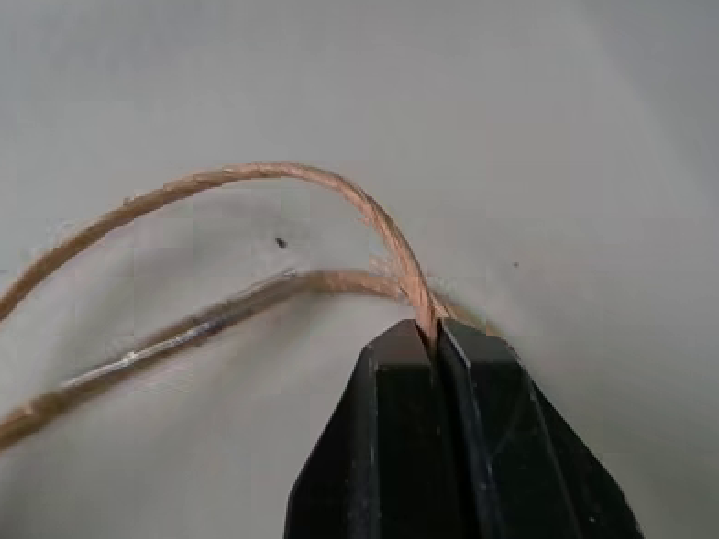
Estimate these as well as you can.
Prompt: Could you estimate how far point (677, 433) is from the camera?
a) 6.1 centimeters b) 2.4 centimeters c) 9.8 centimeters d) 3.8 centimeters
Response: c

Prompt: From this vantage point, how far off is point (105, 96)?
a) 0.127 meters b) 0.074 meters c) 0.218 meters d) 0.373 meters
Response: a

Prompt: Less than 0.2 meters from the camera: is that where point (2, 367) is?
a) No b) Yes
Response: b

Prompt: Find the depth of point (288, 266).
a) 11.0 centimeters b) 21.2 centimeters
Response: a

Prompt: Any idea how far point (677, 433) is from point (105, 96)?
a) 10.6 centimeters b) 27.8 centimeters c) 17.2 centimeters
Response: a

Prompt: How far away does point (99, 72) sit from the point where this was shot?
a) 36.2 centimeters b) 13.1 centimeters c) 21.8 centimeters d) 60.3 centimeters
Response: b

